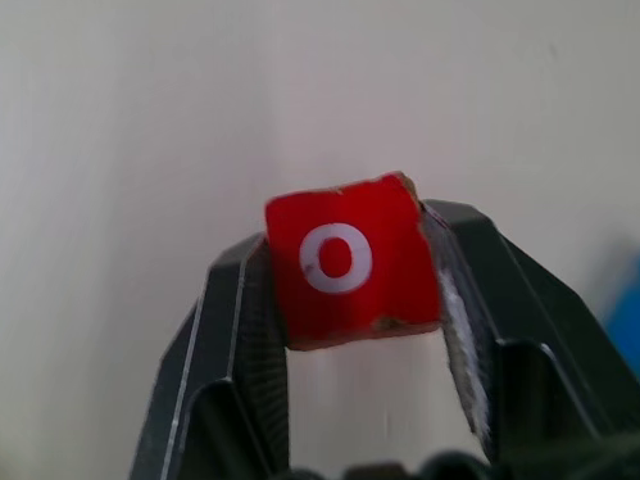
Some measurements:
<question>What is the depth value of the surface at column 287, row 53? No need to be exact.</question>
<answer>The depth is 6 inches.</answer>
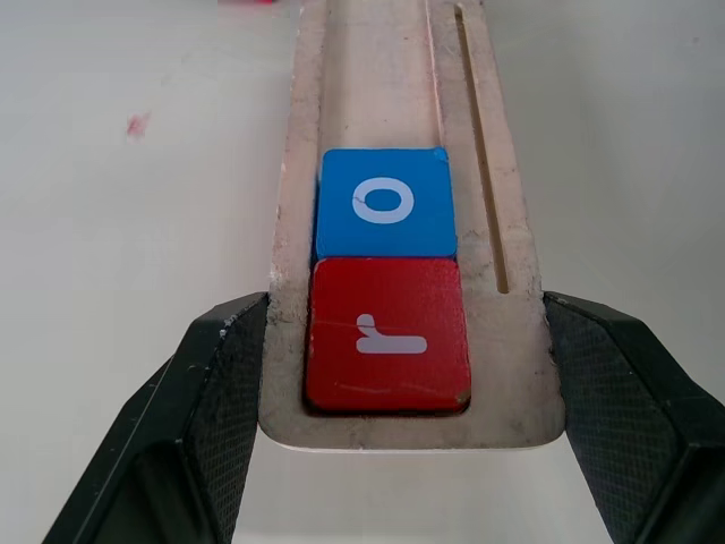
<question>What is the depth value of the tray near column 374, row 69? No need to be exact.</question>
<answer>The depth is 5 inches.</answer>
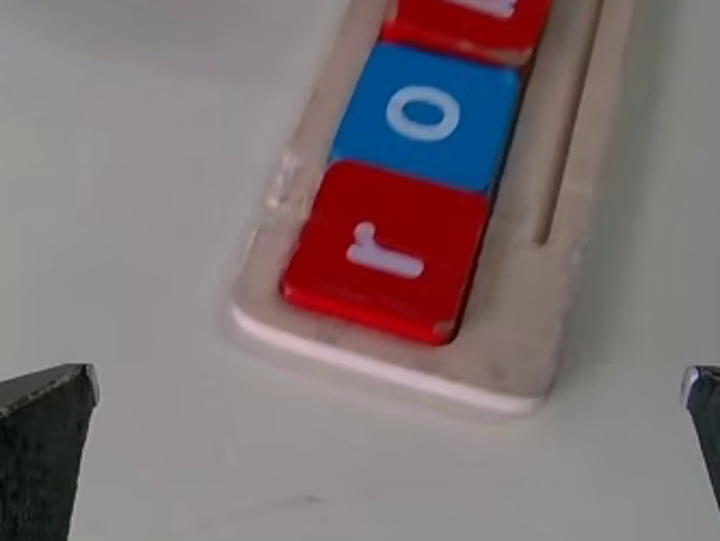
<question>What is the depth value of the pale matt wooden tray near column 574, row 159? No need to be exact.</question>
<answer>The depth is 7 inches.</answer>
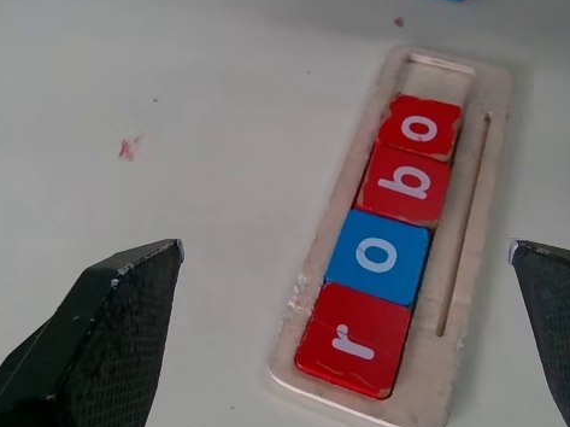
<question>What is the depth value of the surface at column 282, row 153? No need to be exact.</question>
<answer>The depth is 8 inches.</answer>
